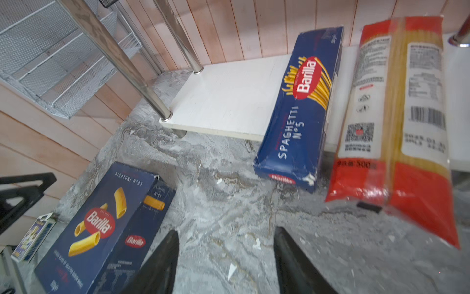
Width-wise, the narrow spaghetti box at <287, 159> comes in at 67 millimetres.
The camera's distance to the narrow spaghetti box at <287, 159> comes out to 176 millimetres.
